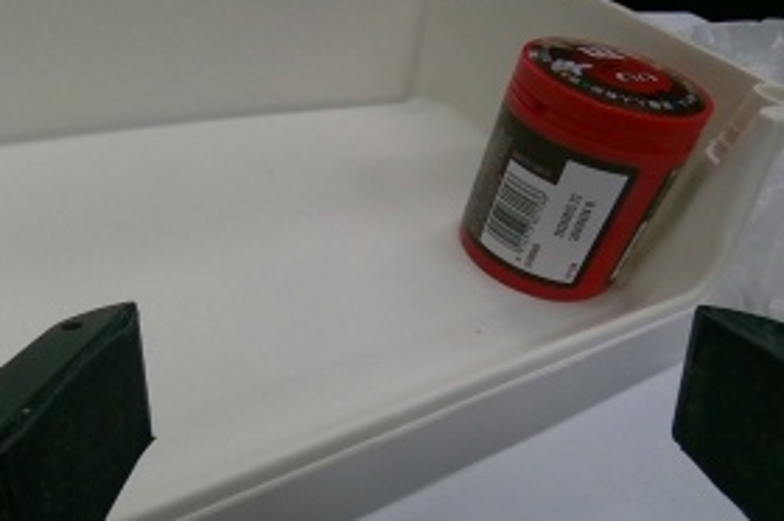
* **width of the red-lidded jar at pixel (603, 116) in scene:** 6 centimeters
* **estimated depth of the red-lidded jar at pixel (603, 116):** 18 centimeters
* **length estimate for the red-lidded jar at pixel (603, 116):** 9 centimeters
